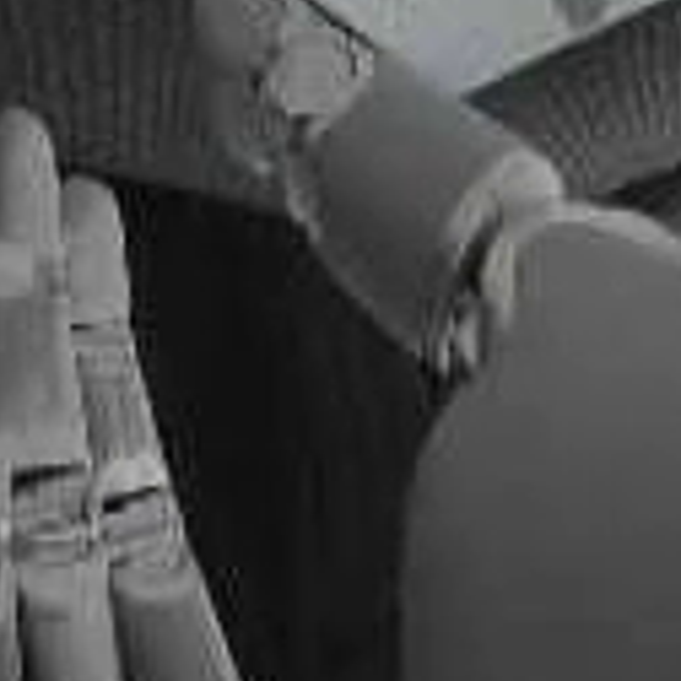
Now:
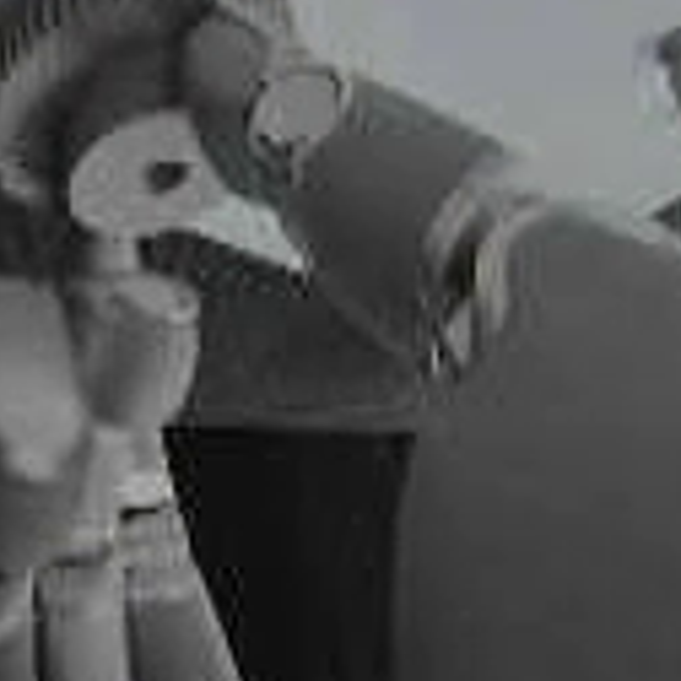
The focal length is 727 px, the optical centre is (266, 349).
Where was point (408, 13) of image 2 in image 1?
out of view
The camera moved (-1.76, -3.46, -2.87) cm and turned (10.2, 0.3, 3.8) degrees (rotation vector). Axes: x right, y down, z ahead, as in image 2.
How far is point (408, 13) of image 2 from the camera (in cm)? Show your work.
In image 1: out of view, so can't triangulate
Estimated depth ≈ 14.8 cm
